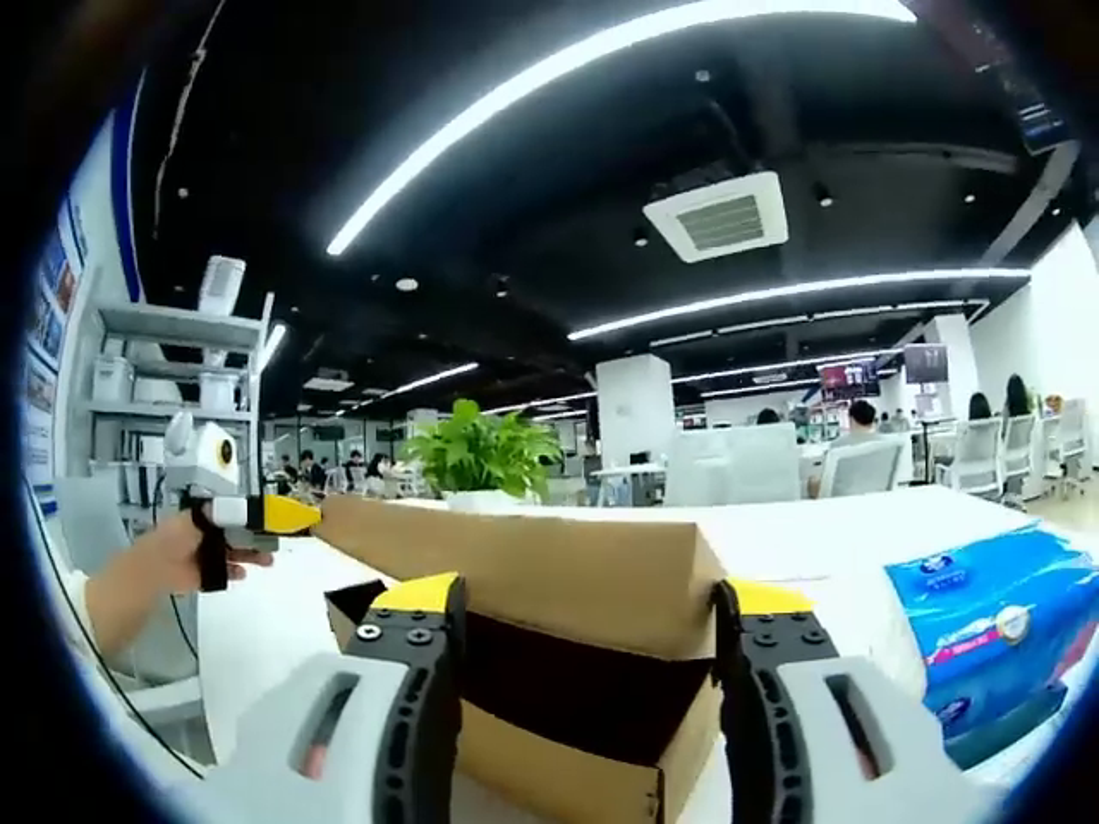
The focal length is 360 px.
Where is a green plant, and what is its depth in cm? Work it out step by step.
Location: (471, 454)
Edge pixels: (471, 490), (493, 418)
Size in pixels = sqrt((493 - 471)**2 + (490 - 418)**2) = 75 px
Real size ~ 16.8 cm
Depth = focal length * real size / size in pixels = 360 * 16.8 / 75 = 80.6 cm
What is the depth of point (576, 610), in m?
0.097
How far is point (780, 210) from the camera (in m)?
1.972
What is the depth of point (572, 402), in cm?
524.7
